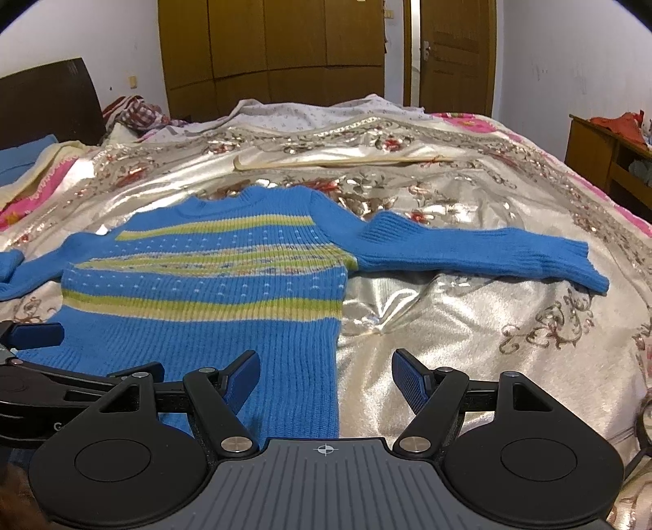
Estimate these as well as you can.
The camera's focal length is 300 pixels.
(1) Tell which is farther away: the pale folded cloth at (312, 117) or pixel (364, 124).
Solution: Farther: the pale folded cloth at (312, 117)
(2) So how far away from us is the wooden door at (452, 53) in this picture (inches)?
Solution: Somewhere near 76.6 in.
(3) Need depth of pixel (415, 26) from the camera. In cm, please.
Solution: I'd say 186.4 cm.
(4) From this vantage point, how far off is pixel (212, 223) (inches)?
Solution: Depth: 15.0 in.
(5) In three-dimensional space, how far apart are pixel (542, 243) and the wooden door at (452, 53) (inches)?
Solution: It's about 106.5 in.
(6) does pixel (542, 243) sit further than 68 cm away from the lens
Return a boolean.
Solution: False
